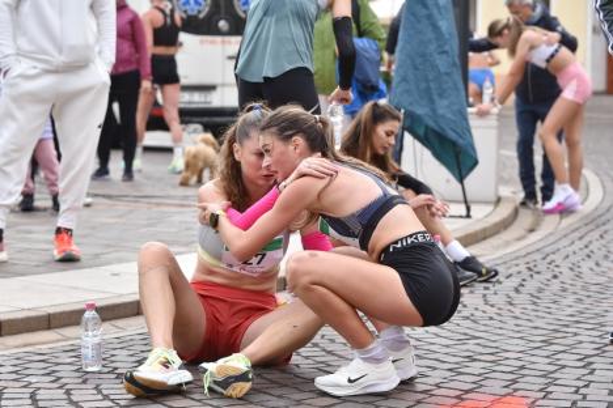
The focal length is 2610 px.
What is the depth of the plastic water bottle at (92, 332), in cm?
1124.2
